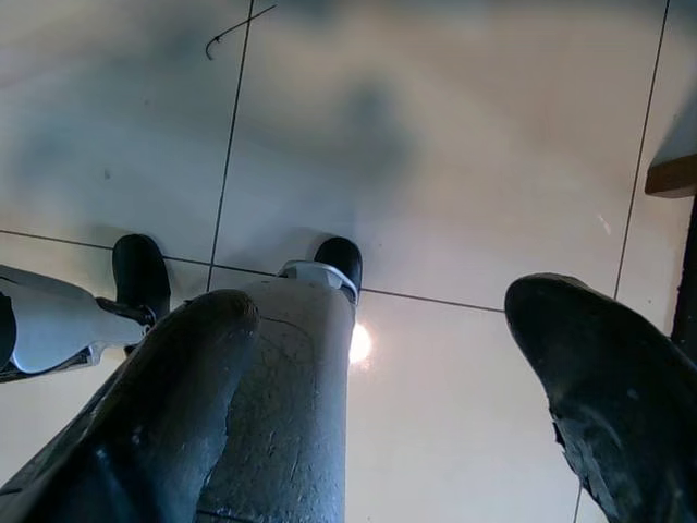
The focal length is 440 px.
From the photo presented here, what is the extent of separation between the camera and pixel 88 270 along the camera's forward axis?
1.963 feet

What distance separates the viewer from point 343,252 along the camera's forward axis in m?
0.58

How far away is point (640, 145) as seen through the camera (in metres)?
0.60

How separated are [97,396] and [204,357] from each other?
0.055ft

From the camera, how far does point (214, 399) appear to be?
3.07 inches

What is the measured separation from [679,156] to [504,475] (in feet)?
1.66

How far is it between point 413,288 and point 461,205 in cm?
13.1

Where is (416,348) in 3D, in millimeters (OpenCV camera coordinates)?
(92, 133, 618)

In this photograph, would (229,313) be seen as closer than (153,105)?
Yes

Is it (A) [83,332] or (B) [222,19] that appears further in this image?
(B) [222,19]

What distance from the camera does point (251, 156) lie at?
60.0 cm

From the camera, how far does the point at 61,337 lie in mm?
383

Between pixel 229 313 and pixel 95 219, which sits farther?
pixel 95 219

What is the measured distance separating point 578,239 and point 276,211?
417mm

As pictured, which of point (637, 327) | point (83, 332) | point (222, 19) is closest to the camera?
point (637, 327)

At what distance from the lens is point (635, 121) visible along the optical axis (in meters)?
0.60

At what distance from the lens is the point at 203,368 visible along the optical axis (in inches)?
2.93

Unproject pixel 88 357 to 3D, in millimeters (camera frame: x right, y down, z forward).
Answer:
(-329, 131, 543)

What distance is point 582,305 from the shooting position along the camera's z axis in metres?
0.08

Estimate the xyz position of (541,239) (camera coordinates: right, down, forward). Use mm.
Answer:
(261, -20, 601)

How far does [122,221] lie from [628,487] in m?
0.65

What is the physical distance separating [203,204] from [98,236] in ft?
0.50

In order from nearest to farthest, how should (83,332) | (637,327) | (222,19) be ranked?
(637,327) → (83,332) → (222,19)
